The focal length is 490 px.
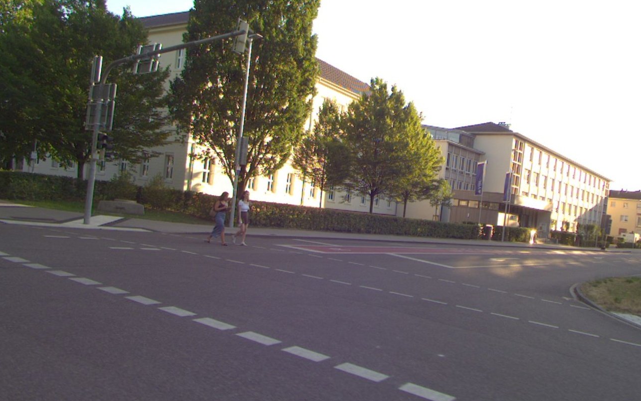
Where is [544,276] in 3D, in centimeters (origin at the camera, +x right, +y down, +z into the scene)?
(869, 283, 1832)

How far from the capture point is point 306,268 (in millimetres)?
12346

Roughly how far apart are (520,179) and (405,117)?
36254 mm

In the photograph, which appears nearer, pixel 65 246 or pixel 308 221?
pixel 65 246

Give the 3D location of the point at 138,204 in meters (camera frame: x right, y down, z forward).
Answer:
(-9.51, 0.23, 27.54)

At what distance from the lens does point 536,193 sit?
72337 millimetres

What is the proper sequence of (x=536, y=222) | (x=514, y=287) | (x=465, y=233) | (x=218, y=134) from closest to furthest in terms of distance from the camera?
(x=514, y=287) < (x=218, y=134) < (x=465, y=233) < (x=536, y=222)

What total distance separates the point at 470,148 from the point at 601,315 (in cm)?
5595

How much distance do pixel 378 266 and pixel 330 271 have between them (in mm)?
2873

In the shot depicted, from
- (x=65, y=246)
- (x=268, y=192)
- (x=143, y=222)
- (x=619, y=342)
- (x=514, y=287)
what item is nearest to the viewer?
(x=619, y=342)

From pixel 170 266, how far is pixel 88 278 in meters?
2.29

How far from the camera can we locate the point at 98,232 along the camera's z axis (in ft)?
53.7

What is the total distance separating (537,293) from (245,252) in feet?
27.7

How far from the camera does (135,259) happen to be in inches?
419

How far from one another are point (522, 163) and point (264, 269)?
64261 mm

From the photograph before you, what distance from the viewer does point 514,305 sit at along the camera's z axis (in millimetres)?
10686

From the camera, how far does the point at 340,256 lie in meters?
16.3

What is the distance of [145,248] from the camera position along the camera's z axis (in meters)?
12.7

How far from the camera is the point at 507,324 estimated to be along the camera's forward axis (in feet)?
26.9

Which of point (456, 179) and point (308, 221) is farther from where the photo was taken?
point (456, 179)

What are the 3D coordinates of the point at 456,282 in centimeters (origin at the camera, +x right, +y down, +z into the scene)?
(380, 221, 1338)

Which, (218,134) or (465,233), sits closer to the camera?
(218,134)

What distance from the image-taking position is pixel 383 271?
1363 centimetres
